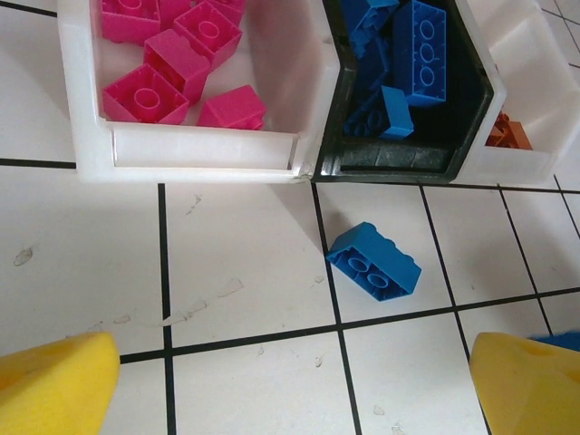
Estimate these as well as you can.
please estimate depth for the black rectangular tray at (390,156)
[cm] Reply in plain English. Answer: The black rectangular tray at (390,156) is at a depth of 22.9 cm.
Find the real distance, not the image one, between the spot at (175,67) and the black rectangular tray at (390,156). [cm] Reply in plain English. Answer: The vector from the spot at (175,67) to the black rectangular tray at (390,156) has a length of 13.8 cm.
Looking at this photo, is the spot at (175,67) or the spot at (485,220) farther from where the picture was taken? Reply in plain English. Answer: Depth comparison of the spot at (175,67) and the spot at (485,220): the farther is the spot at (485,220).
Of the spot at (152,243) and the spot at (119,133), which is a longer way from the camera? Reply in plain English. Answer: Of the spot at (152,243) and the spot at (119,133), the camera is farther from the spot at (152,243).
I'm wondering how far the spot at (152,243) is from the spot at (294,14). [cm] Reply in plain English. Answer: distance from the spot at (294,14) to the spot at (152,243) is roughly 15.0 cm
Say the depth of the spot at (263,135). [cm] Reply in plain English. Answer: The distance between the camera and the spot at (263,135) comes out to 18.7 cm.
